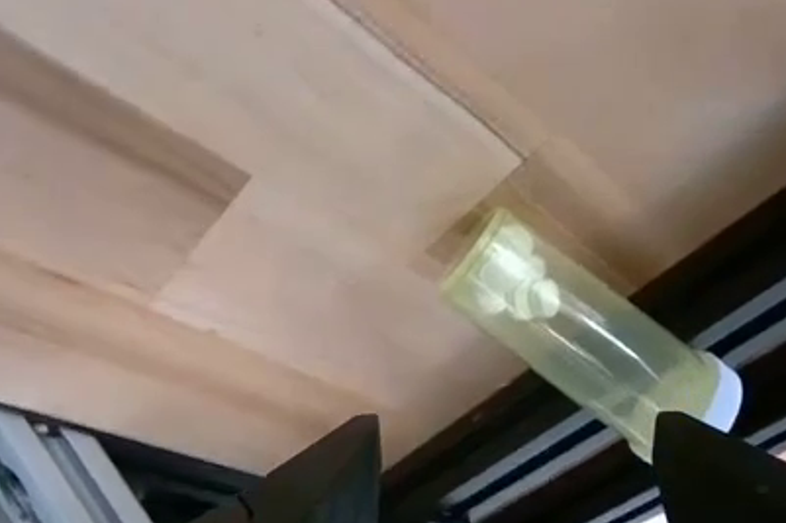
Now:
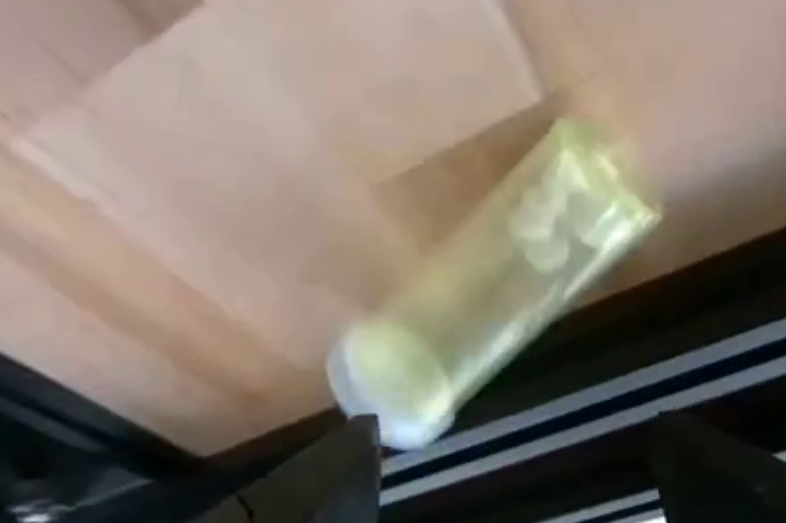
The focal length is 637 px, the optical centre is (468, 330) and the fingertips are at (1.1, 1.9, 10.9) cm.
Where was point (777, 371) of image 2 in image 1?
out of view
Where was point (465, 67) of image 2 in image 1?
[451, 159]
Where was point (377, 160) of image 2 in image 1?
[407, 245]
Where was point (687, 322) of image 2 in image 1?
[708, 296]
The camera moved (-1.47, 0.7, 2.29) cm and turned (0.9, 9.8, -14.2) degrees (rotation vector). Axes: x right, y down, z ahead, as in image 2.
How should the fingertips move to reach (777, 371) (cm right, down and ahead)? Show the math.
Match in image 1: out of view, so can't triangulate
Depth by eye ~ 12.9 cm
Right of the camera = (x - centre x) * depth / focal length = (777 - 468) * 12.9 / 637 = 6.3 cm
Down from the camera = (y - centre y) * depth / focal length = (371 - 330) * 12.9 / 637 = 0.8 cm
Offset = (right, down, depth) - fingertips = (6.3, 0.8, 12.9) - (1.1, 1.9, 10.9) = (5.2, -1.1, 2.0) cm
Between the fingers? no
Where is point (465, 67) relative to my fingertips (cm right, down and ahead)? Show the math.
Match in image 1: (451, 159)
Lens distortion: small
Corrected for the turn = (451, 159) rotated by (-0.9, -9.8, 14.2) degrees = (384, 155)
Parallax in y = 155 - 67 = 88 px
Pixels from centre = 155 - 330 = -175 px
Depth = (focal length * move down - pixels from centre * move ahead) / parallax = (637 * 0.7 - (-175) * 2.29) / 88 = (445.9 - (-400.75)) / 88 = 846.65 / 88 = 9.6 cm
Right of the camera = (x - centre x) * depth / focal length = (465 - 468) * 9.6 / 637 = 0.0 cm
Down from the camera = (y - centre y) * depth / focal length = (67 - 330) * 9.6 / 637 = -4.0 cm
Offset = (right, down, depth) - fingertips = (0.0, -4.0, 9.6) - (1.1, 1.9, 10.9) = (-1.1, -5.9, -1.3) cm
Between the fingers? no
